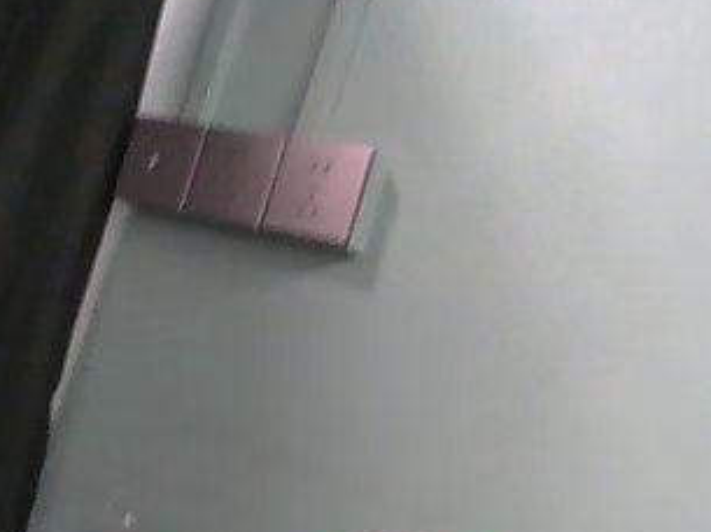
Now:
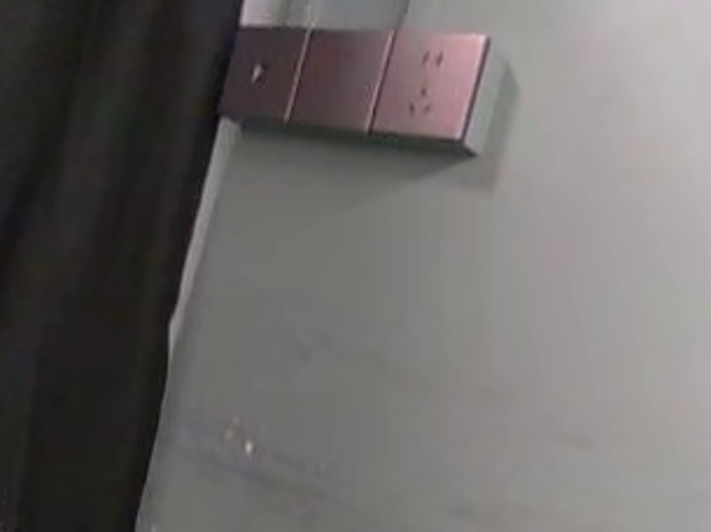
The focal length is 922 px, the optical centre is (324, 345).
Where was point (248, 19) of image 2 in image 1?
[145, 113]
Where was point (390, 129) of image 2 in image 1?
[278, 228]
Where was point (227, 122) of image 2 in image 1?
[120, 202]
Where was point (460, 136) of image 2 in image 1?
[344, 240]
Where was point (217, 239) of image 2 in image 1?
[105, 315]
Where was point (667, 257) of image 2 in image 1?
[524, 362]
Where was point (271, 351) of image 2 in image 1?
[154, 427]
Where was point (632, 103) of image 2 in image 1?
[497, 223]
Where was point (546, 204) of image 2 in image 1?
[419, 306]
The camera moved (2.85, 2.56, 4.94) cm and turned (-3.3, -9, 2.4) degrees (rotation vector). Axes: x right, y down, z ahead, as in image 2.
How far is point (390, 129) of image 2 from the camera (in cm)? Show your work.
In image 1: (278, 228)
Lens distortion: small
With the camera's turn undone = (278, 228) rotated by (3.3, 9, -2.4) degrees = (417, 172)
Disparity in y = 172 − 129 = 43 px
Pixels from centre = 172 − 345 = -173 px
Depth = (focal length × move down − pixels from centre × move ahead) ÷ disparity = (922 × 2.56 − (-173) × 4.94) ÷ 43 = (2360.32 − (-854.62)) ÷ 43 = 3214.94 ÷ 43 = 74.8 cm
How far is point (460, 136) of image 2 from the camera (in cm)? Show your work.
In image 1: (344, 240)
Lens distortion: small
With the camera's turn undone = (344, 240) rotated by (3.3, 9, -2.4) degrees = (486, 180)
Disparity in y = 180 − 136 = 44 px
Pixels from centre = 180 − 345 = -165 px
Depth = (focal length × move down − pixels from centre × move ahead) ÷ disparity = (922 × 2.56 − (-165) × 4.94) ÷ 44 = (2360.32 − (-815.1)) ÷ 44 = 3175.42 ÷ 44 = 72.2 cm
